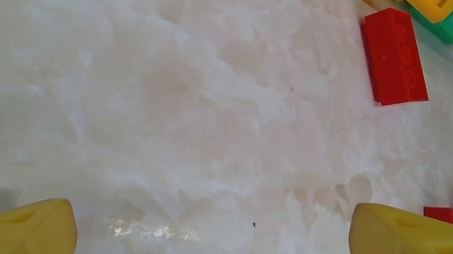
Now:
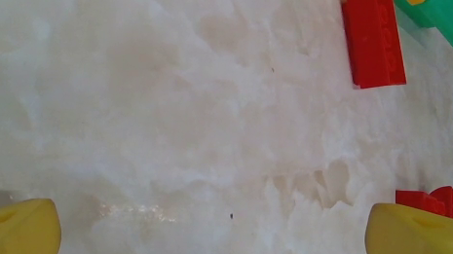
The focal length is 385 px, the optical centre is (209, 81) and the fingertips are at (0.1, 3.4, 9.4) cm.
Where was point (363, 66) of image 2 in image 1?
[384, 83]
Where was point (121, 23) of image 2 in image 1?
[152, 51]
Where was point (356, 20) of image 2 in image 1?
[374, 40]
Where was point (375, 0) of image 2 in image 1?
[392, 20]
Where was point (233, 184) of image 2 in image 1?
[255, 195]
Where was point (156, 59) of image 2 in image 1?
[183, 81]
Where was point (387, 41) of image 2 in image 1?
[406, 59]
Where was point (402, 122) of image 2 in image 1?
[429, 138]
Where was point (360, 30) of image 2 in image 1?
[379, 49]
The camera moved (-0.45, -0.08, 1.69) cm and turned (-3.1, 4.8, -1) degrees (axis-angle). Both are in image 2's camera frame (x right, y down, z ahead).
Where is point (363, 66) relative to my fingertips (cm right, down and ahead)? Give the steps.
Match in image 1: (384, 83)
Lens distortion: small
With the camera's turn undone = (384, 83) rotated by (3.1, -4.8, 1) degrees = (347, 65)
Parallax in x = 347 − 363 = -16 px
Pixels from centre = 347 − 209 = 138 px
Depth = (focal length × move right − pixels from centre × move ahead) / parallax = (385 × (-0.45) − 138 × 1.69) / (-16) = (-173.25 − 233.22) / (-16) = -406.47 / (-16) = 25.4 cm
Right of the camera = (x − centre x) × depth / focal length = (363 − 209) × 25.4 / 385 = 10.2 cm
Down from the camera = (y − centre y) × depth / focal length = (66 − 81) × 25.4 / 385 = -1.0 cm
From the fingertips = (right, down, depth) − fingertips = (10.2, -1.0, 25.4) − (0.1, 3.4, 9.4) = (10.1, -4.4, 16.0) cm
Is that point where the fingertips would close? no
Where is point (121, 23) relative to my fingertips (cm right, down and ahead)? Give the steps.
Match in image 1: (152, 51)
Lens distortion: small
With the camera's turn undone = (152, 51) rotated by (3.1, -4.8, 1) degrees = (119, 28)
Parallax in y = 28 − 23 = 5 px, too small to triangulate
Depth by eye ≈ 13.3 cm
Right of the camera = (x − centre x) × depth / focal length = (121 − 209) × 13.3 / 385 = -3.0 cm
Down from the camera = (y − centre y) × depth / focal length = (23 − 81) × 13.3 / 385 = -2.0 cm
From the fingertips = (right, down, depth) − fingertips = (-3.0, -2.0, 13.3) − (0.1, 3.4, 9.4) = (-3.1, -5.4, 3.9) cm
Is that point where the fingertips would close? no
